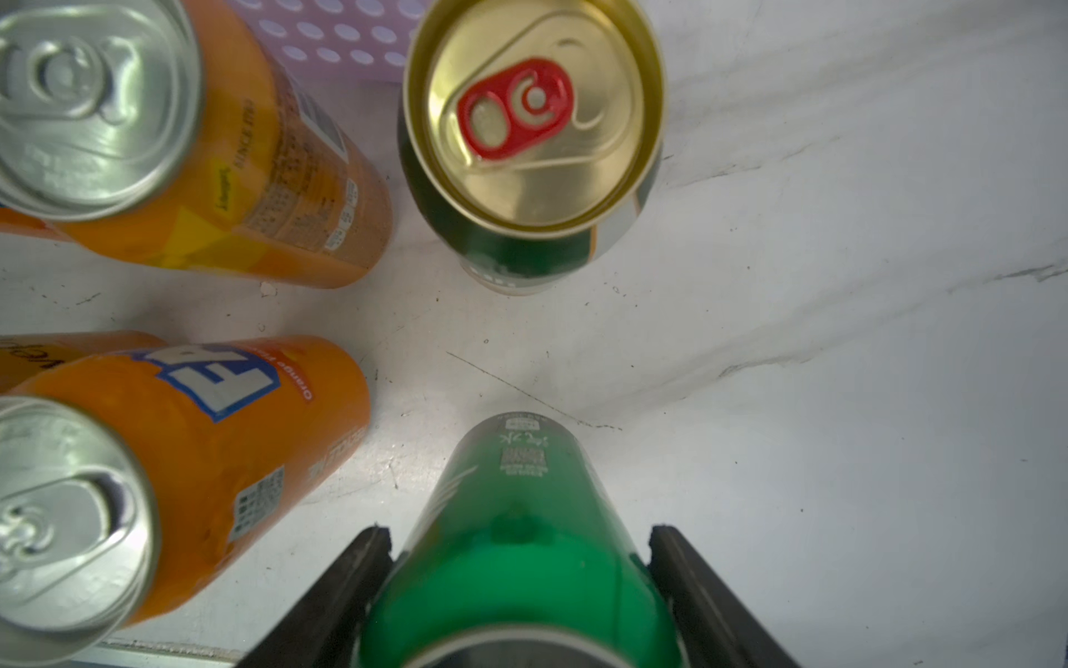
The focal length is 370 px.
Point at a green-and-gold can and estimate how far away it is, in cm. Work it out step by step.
Location: (532, 133)
Opposite edges: (400, 147), (660, 147)
Apparent size = 660 − 400 = 260 px
True size ≈ 5.7 cm
Depth = focal length × true size / apparent size = 370 × 5.7 / 260 = 8.1 cm
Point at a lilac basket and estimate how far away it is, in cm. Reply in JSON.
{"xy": [328, 38], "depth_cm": 15.5}
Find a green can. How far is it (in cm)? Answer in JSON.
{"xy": [520, 583], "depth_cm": 6.1}
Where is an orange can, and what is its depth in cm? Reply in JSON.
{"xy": [164, 448], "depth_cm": 8.5}
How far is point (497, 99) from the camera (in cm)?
7.9
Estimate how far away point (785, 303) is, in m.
0.20
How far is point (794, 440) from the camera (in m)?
0.20
